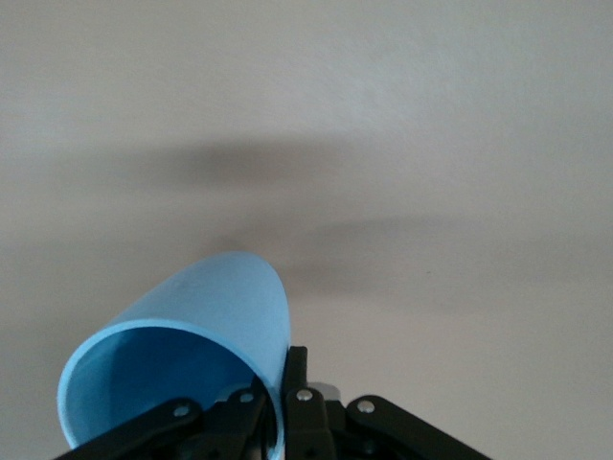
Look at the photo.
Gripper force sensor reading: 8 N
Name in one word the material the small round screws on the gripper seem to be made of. Metal
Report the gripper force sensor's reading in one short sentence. The gripper force sensor reads 8 N.
How far do you reckon the cup near (187, 350) is from the surface at (313, 260)? around 0.122 m
Kindly provide the distance between the surface at (58, 20) and the surface at (363, 47). around 0.202 m
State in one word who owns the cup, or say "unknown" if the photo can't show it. Unknown
Distance of the cup near (187, 350) from camera < 0.1 m? nope
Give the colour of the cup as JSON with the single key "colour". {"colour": "light blue"}
